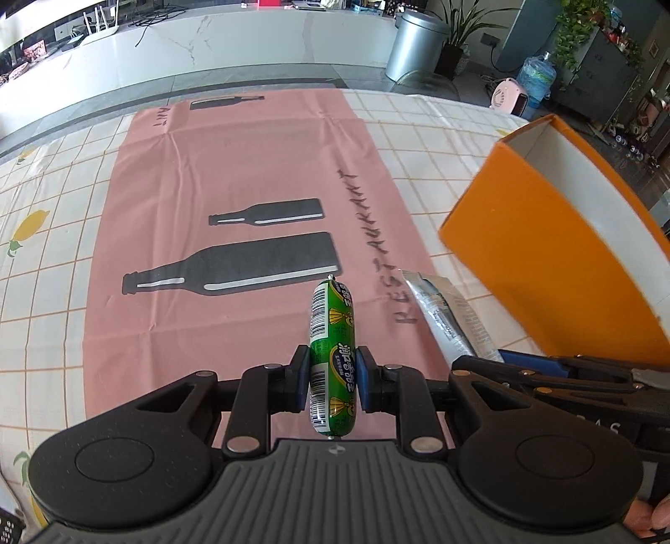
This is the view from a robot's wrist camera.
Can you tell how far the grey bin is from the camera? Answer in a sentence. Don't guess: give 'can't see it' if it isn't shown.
From the lens, the grey bin is about 118.8 cm away.
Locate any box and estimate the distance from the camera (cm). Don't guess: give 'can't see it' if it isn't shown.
(544, 238), 19.4 cm
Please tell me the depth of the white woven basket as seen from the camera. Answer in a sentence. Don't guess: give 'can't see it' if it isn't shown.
can't see it
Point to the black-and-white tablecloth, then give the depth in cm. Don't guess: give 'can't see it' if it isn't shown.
can't see it
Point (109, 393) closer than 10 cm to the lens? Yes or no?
no
